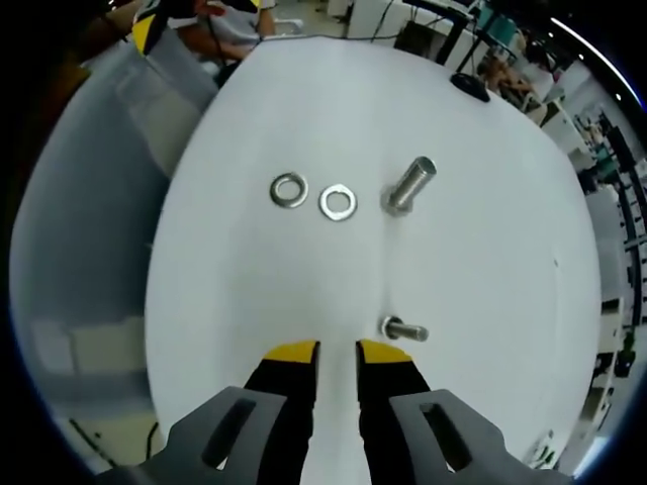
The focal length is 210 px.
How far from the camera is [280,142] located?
0.20 meters

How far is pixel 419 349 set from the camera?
16.7 centimetres

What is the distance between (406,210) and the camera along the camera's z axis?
0.624ft

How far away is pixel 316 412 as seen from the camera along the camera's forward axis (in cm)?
14.3

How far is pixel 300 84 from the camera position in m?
0.23

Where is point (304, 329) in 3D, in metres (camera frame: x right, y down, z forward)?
(-0.021, 0.066, 0.162)

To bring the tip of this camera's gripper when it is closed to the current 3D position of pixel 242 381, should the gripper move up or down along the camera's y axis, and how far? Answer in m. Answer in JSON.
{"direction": "down", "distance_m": 0.052}

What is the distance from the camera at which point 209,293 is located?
0.16m

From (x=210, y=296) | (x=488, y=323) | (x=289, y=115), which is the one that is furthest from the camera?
(x=289, y=115)

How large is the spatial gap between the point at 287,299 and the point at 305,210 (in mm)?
78

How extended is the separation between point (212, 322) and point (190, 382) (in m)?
0.07

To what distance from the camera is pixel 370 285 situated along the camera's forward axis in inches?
6.96

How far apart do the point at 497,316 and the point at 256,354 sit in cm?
25.7

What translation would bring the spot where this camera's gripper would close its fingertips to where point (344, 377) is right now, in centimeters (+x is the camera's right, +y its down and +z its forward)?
(0.7, 4.7, 2.9)

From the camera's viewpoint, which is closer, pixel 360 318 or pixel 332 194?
pixel 360 318

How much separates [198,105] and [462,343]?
1.444 feet

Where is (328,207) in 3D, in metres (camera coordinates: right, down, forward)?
(-0.003, -0.035, 0.188)

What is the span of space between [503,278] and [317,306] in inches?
8.78

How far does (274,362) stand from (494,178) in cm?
34.2

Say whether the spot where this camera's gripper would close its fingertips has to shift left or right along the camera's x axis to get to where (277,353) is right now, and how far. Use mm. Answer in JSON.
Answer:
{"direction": "left", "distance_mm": 28}

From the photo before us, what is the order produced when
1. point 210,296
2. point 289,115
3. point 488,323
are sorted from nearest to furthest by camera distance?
point 210,296, point 488,323, point 289,115

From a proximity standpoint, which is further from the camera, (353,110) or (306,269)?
(353,110)

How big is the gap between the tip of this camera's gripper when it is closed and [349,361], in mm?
48

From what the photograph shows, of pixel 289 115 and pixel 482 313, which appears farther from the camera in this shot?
pixel 289 115

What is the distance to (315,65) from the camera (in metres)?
0.26

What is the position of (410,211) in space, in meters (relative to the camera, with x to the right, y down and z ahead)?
(0.076, -0.034, 0.194)

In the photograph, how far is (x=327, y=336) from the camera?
0.532 ft
